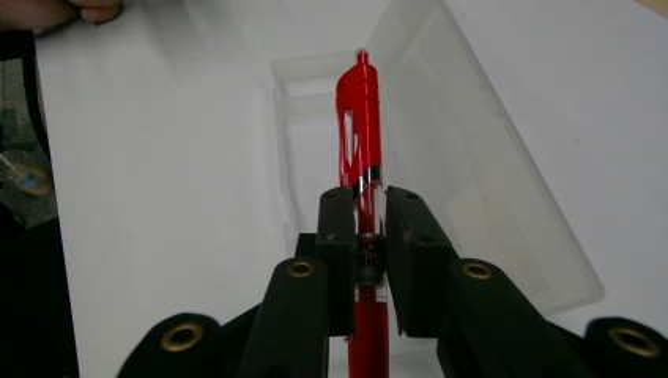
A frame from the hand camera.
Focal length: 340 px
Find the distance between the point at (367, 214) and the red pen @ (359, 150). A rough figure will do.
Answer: 19 mm.
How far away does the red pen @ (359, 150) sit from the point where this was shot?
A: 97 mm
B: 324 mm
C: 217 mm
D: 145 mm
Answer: A
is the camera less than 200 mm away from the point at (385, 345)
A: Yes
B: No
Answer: A
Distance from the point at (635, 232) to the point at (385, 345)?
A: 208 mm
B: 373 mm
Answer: A
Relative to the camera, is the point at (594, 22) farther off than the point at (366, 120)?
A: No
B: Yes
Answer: B
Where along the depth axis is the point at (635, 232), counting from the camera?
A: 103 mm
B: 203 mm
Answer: B
